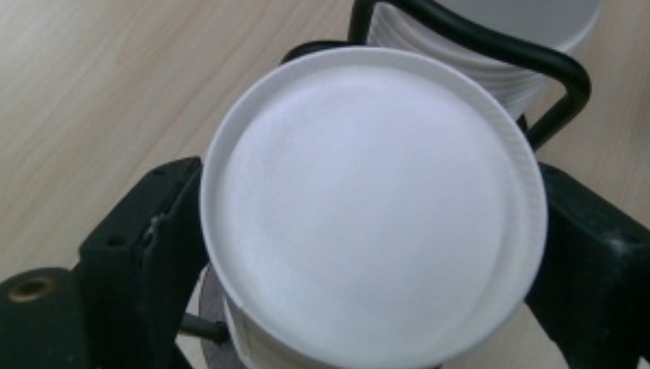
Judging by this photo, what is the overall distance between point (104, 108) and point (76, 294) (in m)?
0.211

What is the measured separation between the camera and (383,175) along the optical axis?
0.241 feet

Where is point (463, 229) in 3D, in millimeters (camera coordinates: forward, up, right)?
(72, -7, 21)

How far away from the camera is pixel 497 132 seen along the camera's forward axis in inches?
2.98

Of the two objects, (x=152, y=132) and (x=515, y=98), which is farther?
(x=152, y=132)

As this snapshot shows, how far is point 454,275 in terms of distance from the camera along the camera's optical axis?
7.0 cm

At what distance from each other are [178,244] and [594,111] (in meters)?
0.256

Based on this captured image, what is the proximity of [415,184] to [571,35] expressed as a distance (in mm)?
96

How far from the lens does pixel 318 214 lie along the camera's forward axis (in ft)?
0.235

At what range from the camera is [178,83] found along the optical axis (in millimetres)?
255

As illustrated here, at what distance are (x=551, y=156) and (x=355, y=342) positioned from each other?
0.219 m

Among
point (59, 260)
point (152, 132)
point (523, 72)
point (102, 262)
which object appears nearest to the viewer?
point (102, 262)

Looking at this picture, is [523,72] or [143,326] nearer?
[143,326]

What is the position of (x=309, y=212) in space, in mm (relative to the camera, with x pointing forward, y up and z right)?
(72, -4, -2)

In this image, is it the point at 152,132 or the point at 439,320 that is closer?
the point at 439,320

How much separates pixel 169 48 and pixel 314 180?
0.223 meters

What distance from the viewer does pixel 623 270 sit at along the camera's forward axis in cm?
6.6

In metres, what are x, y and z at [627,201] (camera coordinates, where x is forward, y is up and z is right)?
(0.242, -0.008, 0.152)

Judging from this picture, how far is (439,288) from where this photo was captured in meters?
0.070

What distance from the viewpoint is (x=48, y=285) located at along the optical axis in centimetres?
6.4

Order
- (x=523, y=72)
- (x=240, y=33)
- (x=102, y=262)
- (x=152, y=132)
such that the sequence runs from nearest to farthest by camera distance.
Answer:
1. (x=102, y=262)
2. (x=523, y=72)
3. (x=152, y=132)
4. (x=240, y=33)

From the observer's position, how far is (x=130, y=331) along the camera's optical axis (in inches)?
2.66

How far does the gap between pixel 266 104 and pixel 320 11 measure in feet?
0.722
